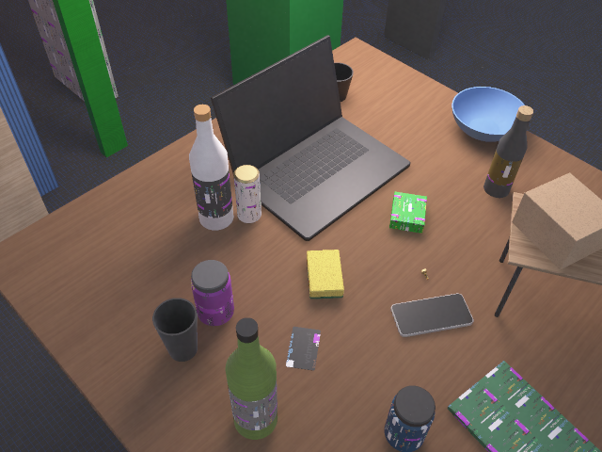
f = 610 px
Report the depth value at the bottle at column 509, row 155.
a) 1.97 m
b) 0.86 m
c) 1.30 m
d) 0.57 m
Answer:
c
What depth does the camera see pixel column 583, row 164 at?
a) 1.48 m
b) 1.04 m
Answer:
a
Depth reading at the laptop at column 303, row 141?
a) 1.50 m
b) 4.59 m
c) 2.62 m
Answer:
a
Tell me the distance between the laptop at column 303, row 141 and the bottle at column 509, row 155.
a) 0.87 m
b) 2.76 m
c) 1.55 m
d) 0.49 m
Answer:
d
